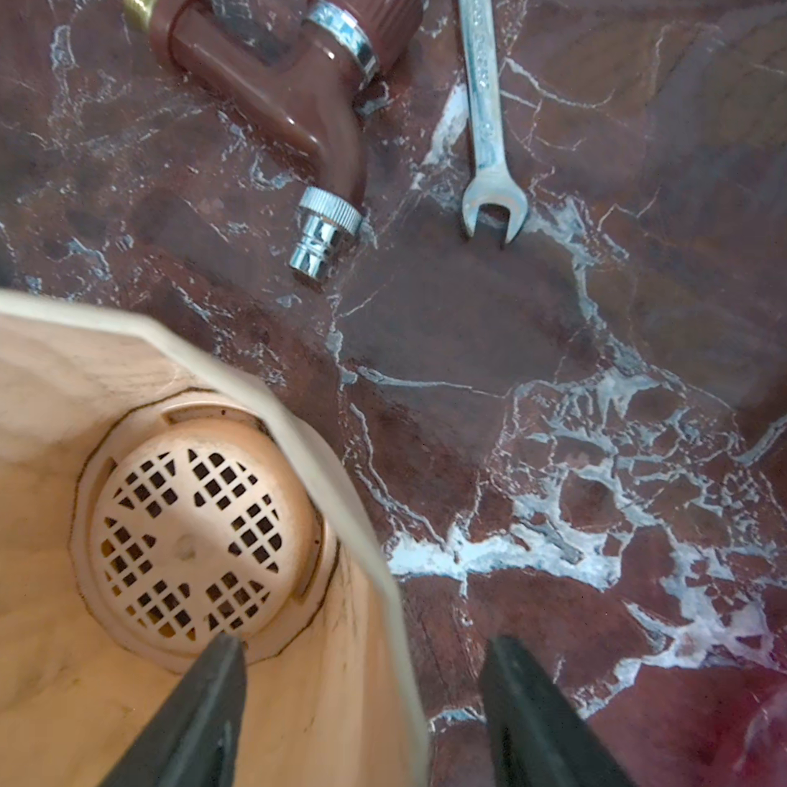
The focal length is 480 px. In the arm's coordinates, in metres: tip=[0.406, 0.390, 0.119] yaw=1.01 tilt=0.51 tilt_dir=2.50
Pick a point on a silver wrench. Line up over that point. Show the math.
Silver wrench: at (491, 188)
Where the gripper would land: (365, 659)
Offset right in the picture: about 0.051 m
Offset up in the picture: about 0.127 m
Picture right, in the arm's axes = (cos(yaw), sin(yaw)) = (cos(1.01), sin(1.01)) = (0.532, 0.847)
Picture up, in the arm's axes = (-sin(yaw), cos(yaw)) = (-0.847, 0.532)
Move = offset right * picture right + offset up * picture up = 0.051 * (0.532, 0.847) + 0.127 * (-0.847, 0.532) = (-0.080, 0.111) m
Target = tip + move = (0.406, 0.390) + (-0.080, 0.111) = (0.326, 0.501) m
Distance to move = sqrt((-0.080)^2 + 0.111^2) = 0.137 m
Lined up before the move (within 0.02 m)? 0.137 >= 0.02, so no
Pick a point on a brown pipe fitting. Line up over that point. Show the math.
Brown pipe fitting: at (367, 3)
Where the gripper would land: (365, 659)
Offset right in the picture: about 0.002 m
Offset up in the picture: about 0.172 m
Picture right, in the arm's axes = (cos(yaw), sin(yaw)) = (cos(1.01), sin(1.01)) = (0.532, 0.847)
Picture up, in the arm's axes = (-sin(yaw), cos(yaw)) = (-0.847, 0.532)
Move = offset right * picture right + offset up * picture up = 0.002 * (0.532, 0.847) + 0.172 * (-0.847, 0.532) = (-0.145, 0.093) m
Target = tip + move = (0.406, 0.390) + (-0.145, 0.093) = (0.261, 0.483) m
Distance to move = sqrt((-0.145)^2 + 0.093^2) = 0.172 m
Lined up before the move (within 0.02 m)? 0.172 >= 0.02, so no
